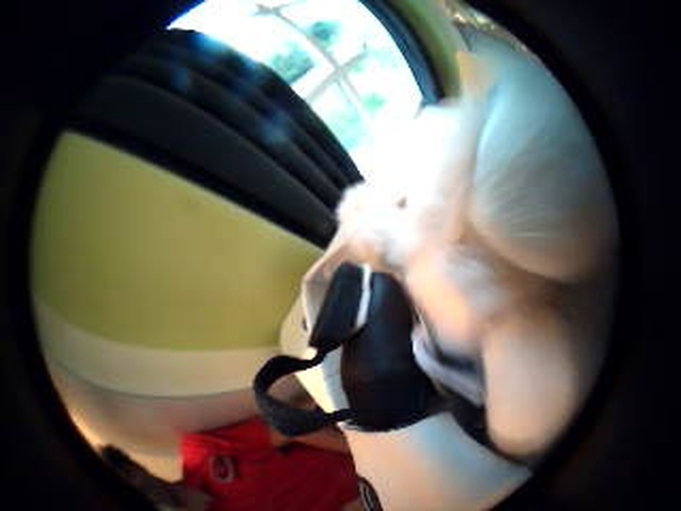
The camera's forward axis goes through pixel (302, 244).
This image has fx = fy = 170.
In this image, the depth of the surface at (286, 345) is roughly 16 inches.
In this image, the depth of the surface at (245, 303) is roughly 15 inches.
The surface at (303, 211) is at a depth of 19 inches.
